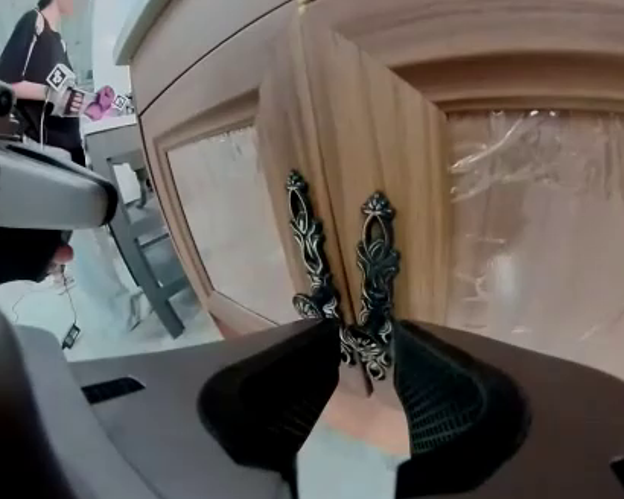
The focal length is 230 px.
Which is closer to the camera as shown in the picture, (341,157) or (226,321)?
(341,157)

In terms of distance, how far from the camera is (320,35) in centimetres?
6.9

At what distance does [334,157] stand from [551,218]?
92 millimetres

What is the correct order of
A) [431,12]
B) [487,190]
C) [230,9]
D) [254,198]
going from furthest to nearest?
[254,198] > [230,9] > [487,190] > [431,12]

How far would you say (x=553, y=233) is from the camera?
5.6 centimetres

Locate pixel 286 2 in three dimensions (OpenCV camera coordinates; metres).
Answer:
(-0.019, -0.108, 0.069)

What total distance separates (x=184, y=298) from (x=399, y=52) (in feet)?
4.118

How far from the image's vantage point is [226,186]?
176mm

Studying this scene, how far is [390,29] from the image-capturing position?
0.053 metres

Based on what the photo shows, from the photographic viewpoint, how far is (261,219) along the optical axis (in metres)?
0.168

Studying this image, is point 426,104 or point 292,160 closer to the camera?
point 426,104

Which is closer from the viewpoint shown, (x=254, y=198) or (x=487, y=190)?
(x=487, y=190)

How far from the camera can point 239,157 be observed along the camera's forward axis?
0.147 metres

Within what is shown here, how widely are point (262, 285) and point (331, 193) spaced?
0.141 metres

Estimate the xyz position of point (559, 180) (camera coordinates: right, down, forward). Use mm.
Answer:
(82, -20, 47)

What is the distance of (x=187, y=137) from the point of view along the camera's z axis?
18.0cm

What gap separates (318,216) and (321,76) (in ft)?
0.221

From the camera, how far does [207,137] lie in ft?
0.526

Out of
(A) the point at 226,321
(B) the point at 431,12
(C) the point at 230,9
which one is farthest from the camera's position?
(A) the point at 226,321

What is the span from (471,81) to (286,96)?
80mm

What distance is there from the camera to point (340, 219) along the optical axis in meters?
0.117

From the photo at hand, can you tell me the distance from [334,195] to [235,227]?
0.392 feet

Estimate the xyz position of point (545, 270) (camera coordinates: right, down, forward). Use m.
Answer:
(0.093, 0.013, 0.065)
